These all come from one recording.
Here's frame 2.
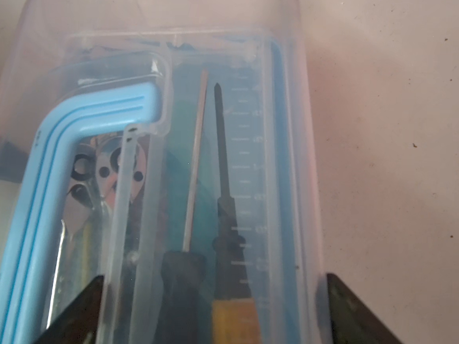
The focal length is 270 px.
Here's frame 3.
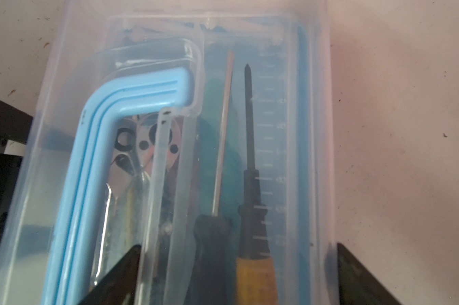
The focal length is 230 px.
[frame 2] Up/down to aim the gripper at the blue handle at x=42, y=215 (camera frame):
up
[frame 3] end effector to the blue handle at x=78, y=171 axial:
0.020 m
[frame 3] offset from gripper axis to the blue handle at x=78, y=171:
left by 0.066 m; up by 0.027 m
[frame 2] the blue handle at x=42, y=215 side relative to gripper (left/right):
left
